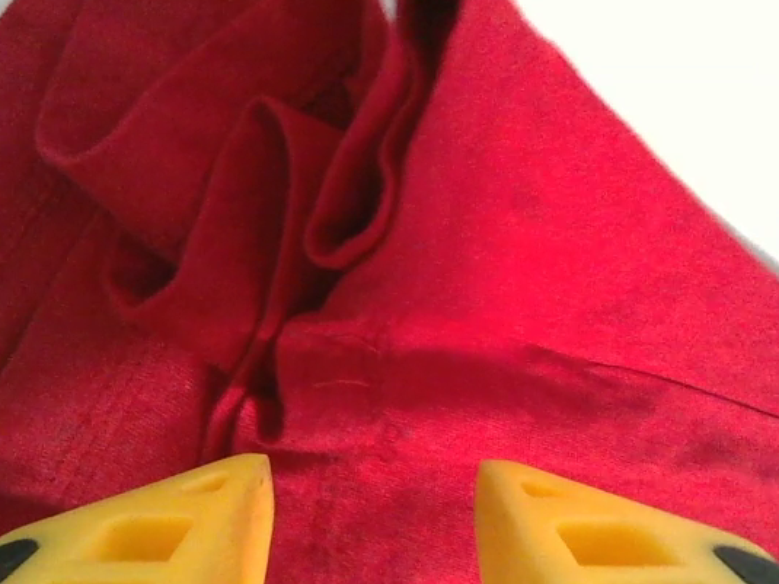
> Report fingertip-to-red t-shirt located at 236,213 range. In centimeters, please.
My estimate: 5 centimeters.
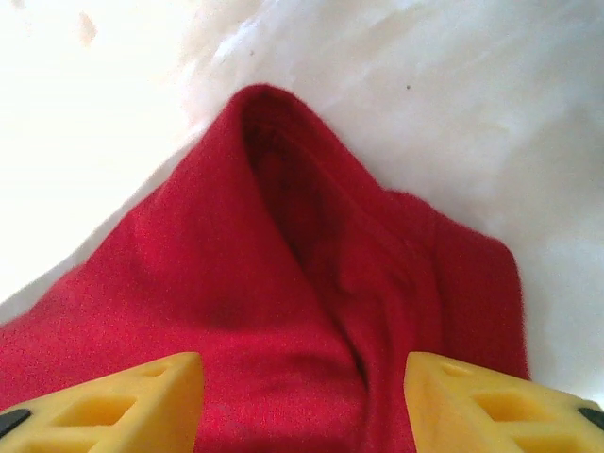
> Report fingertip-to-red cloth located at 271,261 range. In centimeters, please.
My estimate: 3 centimeters.
